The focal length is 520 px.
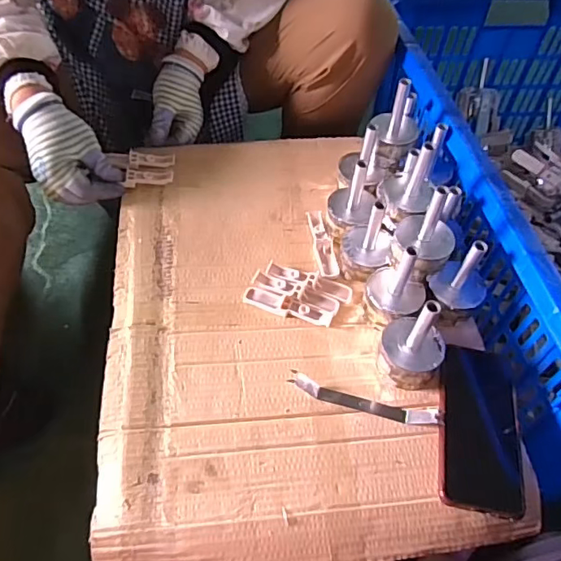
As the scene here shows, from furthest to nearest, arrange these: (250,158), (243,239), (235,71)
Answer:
(235,71), (250,158), (243,239)

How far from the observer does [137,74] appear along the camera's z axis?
2.659 ft

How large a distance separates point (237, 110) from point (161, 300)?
16.49 inches

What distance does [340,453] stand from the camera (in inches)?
18.97

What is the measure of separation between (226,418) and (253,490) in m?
0.071

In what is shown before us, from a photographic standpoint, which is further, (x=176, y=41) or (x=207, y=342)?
(x=176, y=41)

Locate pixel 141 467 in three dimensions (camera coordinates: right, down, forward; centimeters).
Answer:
(-12.3, 16.6, 45.9)

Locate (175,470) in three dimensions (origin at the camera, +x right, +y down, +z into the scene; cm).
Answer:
(-9.4, 16.9, 45.9)

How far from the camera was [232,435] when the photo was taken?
19.03 inches

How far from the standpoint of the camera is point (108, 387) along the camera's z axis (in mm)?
505

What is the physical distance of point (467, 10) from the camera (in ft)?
2.990

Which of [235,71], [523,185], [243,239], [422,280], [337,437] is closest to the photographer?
[337,437]

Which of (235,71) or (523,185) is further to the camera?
(523,185)

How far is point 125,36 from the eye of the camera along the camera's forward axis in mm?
779

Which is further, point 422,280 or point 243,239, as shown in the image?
point 243,239

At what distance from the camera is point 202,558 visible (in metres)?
0.430

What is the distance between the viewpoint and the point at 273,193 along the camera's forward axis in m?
0.685

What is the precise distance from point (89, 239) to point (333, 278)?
61.1 centimetres

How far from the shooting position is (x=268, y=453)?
476 mm

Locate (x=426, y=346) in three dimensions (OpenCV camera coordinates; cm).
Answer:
(14.4, 6.6, 51.0)

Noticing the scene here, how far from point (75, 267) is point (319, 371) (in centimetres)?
61.9

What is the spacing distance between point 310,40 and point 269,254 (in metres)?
0.324

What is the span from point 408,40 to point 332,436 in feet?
1.841
